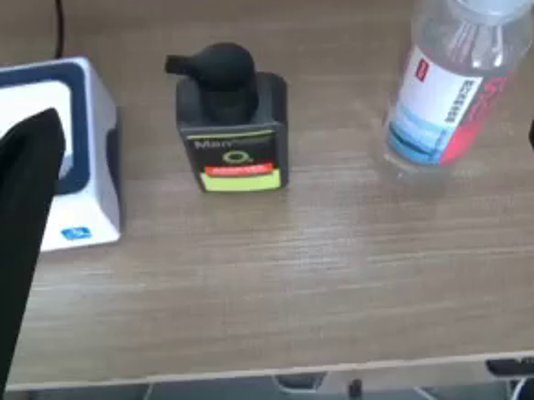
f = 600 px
Point to a black pump bottle.
(x=232, y=131)
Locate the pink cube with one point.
not in this picture
